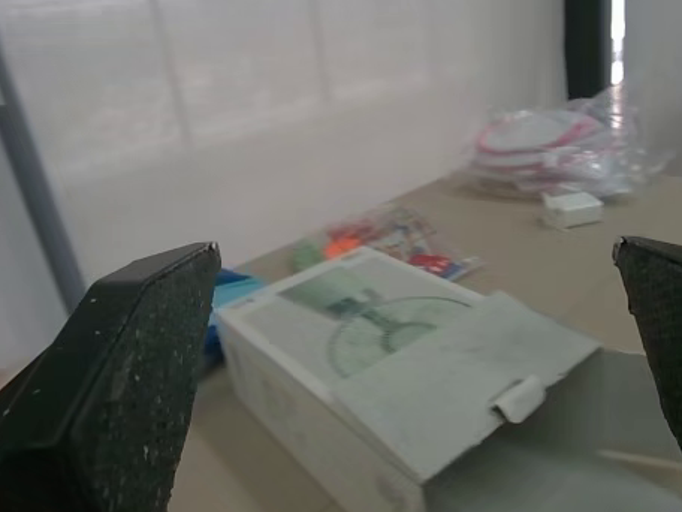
Depth comparison of the spot at pixel <12, 83> and the spot at pixel <325, 455>: the farther is the spot at pixel <12, 83>.
As the crow flies, the spot at pixel <12, 83> to the spot at pixel <235, 321> is 403 mm.
Measured in 3D, the distance from the spot at pixel <114, 404> to the spot at pixel <325, 455> is 323 mm.
From the camera's viewpoint, the closer of the spot at pixel <338, 8> and the spot at pixel <235, 321> is the spot at pixel <235, 321>.
The spot at pixel <476, 258> has a depth from the camera of 675 mm.
The spot at pixel <165, 442> lies at roughly 78 mm from the camera.
The spot at pixel <114, 404> is at a depth of 67 mm.
